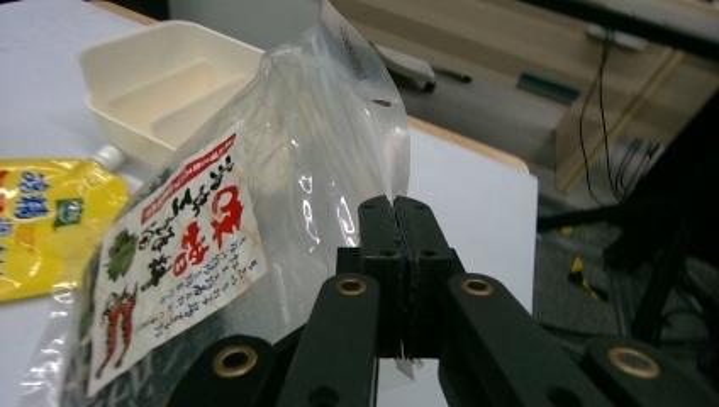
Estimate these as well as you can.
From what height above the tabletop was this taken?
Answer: The camera is at 10.3 inches.
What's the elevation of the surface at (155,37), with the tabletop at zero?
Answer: It's 3.3 inches up.
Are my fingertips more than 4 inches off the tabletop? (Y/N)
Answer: Y
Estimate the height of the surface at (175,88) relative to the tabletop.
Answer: It's 1.9 inches up.
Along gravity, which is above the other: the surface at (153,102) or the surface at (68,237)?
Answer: It's the surface at (153,102).
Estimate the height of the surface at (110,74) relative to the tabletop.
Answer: It's 2.5 inches up.
